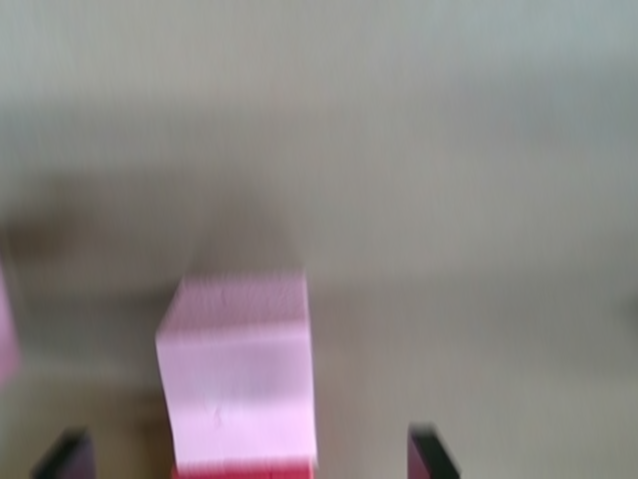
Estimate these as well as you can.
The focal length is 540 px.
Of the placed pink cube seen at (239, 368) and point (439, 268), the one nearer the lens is the placed pink cube seen at (239, 368).
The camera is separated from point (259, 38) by 9 inches.
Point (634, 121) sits 9 inches from the camera.
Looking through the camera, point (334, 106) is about 9 inches away.
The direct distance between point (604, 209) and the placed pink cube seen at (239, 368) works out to 7 inches.
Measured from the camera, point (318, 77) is 9 inches away.
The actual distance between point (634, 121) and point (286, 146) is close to 6 inches.
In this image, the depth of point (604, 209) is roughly 10 inches.
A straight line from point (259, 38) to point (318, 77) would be 1 inch long.
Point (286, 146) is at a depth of 9 inches.
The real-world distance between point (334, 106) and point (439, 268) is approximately 4 inches.
